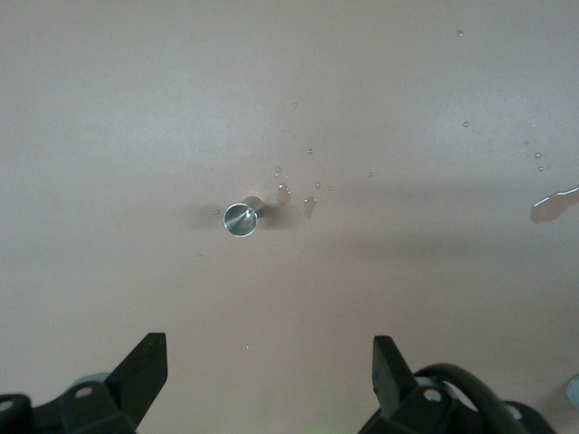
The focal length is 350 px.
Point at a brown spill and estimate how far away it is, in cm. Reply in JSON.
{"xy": [553, 207], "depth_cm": 60.0}
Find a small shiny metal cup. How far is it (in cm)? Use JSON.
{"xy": [241, 220], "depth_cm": 51.7}
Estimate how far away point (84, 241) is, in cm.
63.3
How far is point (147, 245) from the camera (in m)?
0.631
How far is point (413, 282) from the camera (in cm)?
63.1
